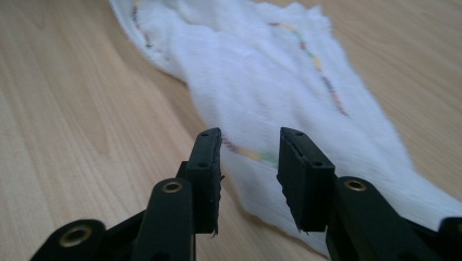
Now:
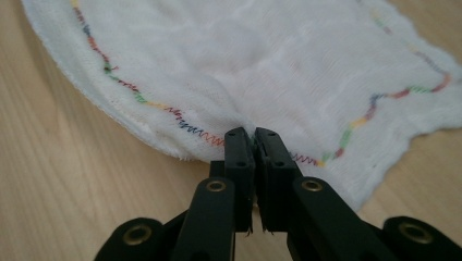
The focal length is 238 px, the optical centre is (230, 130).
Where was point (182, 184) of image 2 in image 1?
hidden
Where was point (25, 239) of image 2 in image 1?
hidden
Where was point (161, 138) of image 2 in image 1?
hidden
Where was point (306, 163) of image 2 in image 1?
hidden
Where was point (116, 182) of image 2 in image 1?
hidden
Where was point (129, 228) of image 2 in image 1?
on the gripper
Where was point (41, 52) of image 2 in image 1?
[90, 89]
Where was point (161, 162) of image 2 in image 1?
hidden
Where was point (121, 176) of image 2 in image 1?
hidden
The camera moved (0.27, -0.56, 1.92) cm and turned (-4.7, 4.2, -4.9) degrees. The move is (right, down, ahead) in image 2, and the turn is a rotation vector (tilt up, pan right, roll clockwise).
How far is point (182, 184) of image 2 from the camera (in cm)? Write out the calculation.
In image 1: hidden, so can't triangulate
Depth by eye ~ 12.1 cm
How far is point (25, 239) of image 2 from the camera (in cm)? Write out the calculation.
In image 1: hidden, so can't triangulate
Depth by eye ~ 10.3 cm
